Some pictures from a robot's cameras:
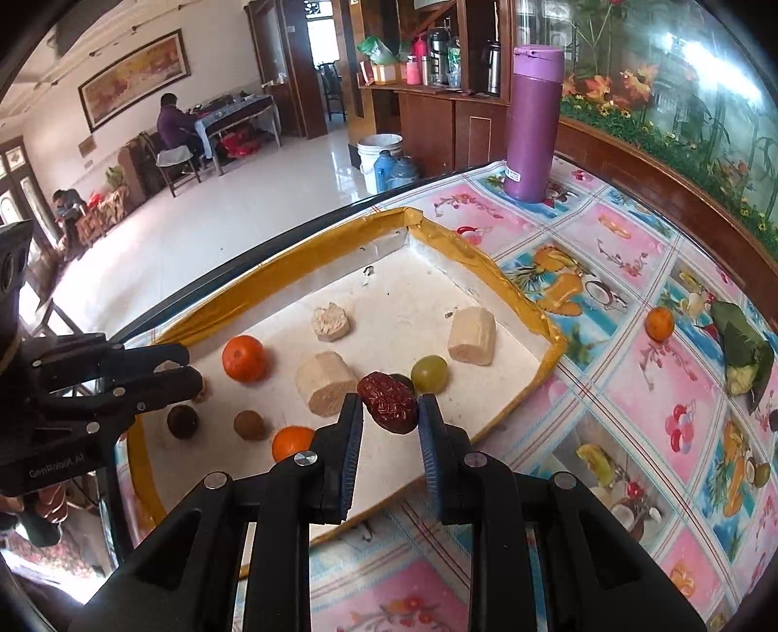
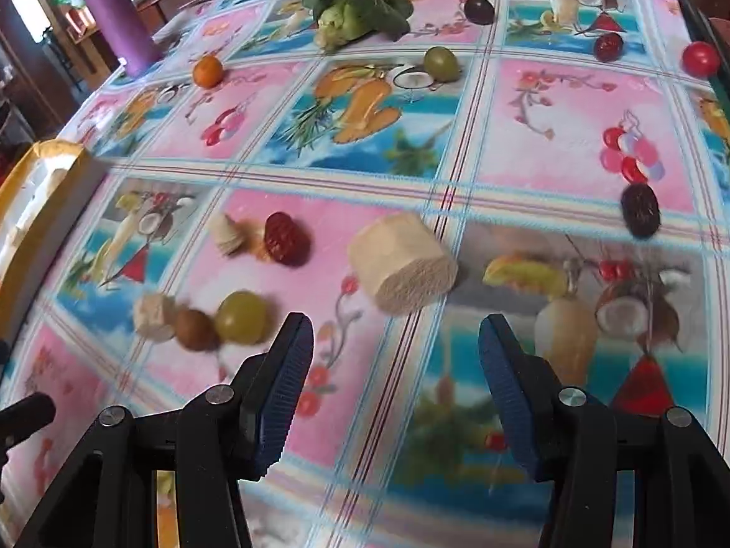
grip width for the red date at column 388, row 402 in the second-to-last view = 19 mm.
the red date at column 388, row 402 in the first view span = 30 mm.
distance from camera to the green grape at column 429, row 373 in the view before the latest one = 186 mm.
